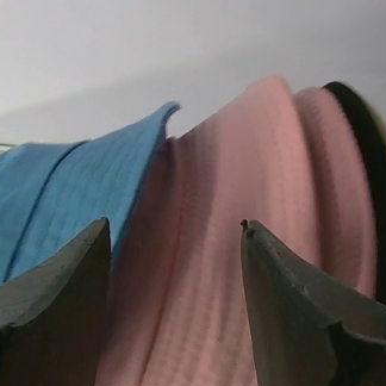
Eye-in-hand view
Input: In this picture, the thin black brim seen at 374,193 is left of the gripper or right? Use a full sentence.
Output: For alignment with the thin black brim seen at 374,193, the direction of travel is right.
Input: In the direction the gripper is pointing, how far off is the thin black brim seen at 374,193? Use a full sentence.
Output: In the pointing direction, the distance still to close between the jaws and the thin black brim seen at 374,193 is 2.2 centimetres.
